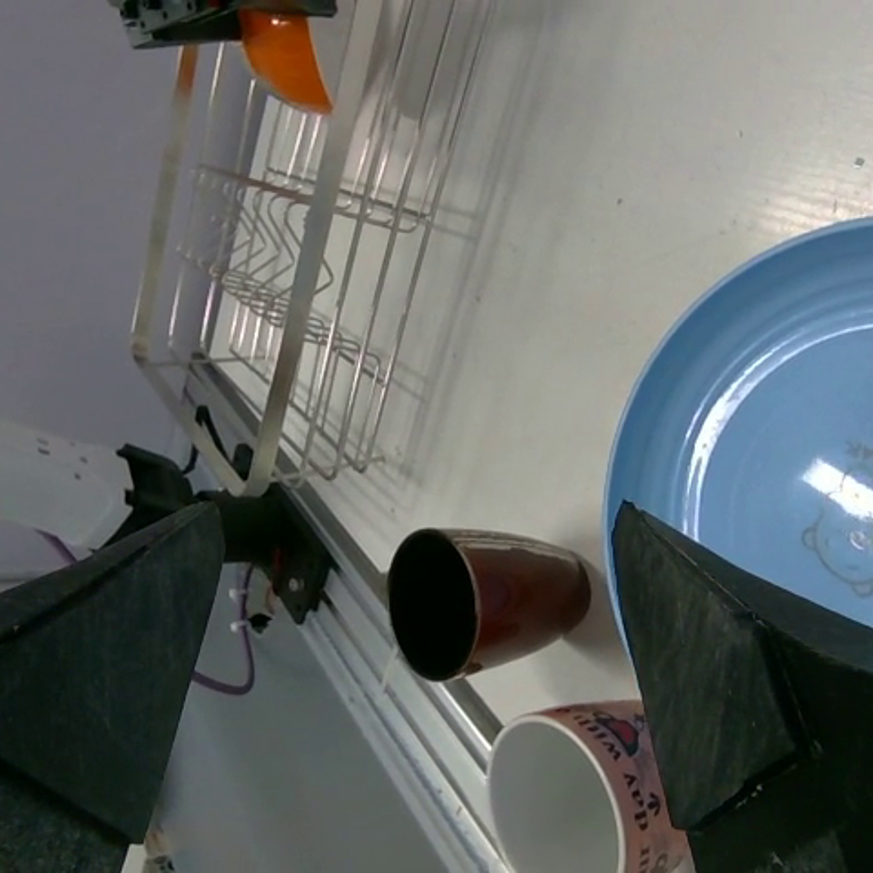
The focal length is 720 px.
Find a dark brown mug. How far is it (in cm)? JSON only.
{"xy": [481, 599], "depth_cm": 29.5}
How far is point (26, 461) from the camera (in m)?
0.47
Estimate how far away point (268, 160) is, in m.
0.69
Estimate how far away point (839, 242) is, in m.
0.23
